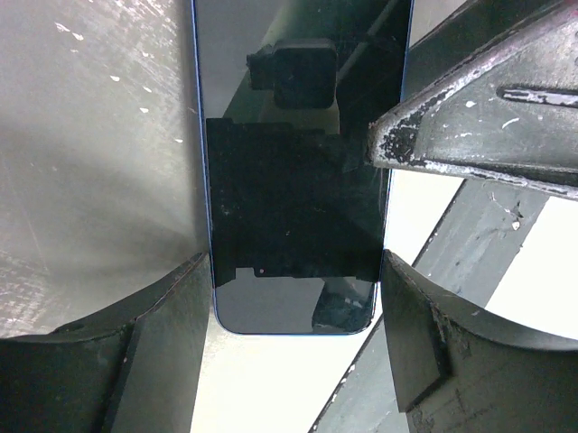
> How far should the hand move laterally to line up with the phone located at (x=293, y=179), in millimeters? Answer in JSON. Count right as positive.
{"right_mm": -1}
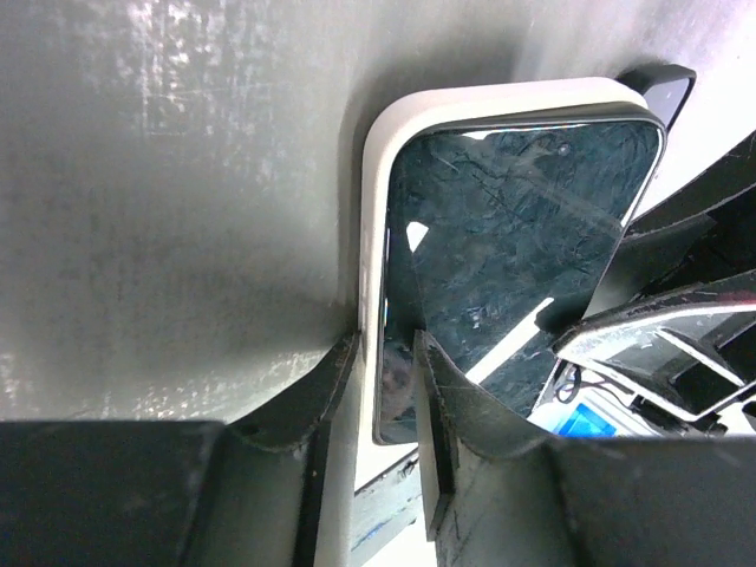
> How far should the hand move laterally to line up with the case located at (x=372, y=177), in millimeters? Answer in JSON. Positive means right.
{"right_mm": -4}
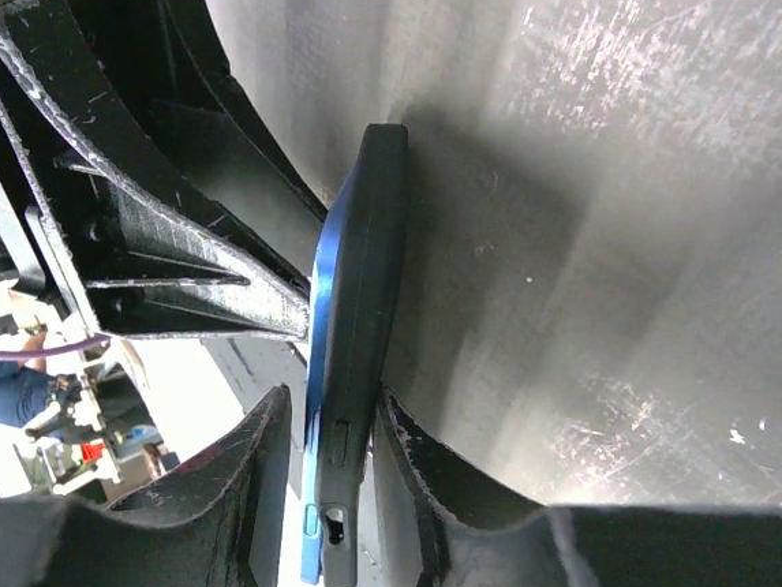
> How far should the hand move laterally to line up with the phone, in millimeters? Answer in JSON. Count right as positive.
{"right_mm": -1}
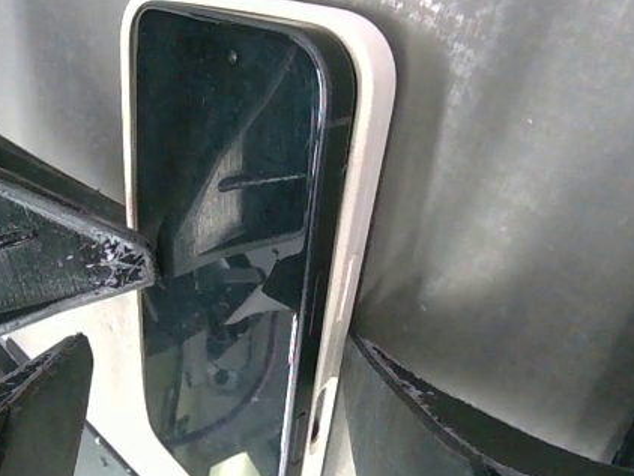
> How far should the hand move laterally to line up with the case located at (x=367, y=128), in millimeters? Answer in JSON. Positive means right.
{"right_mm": 30}
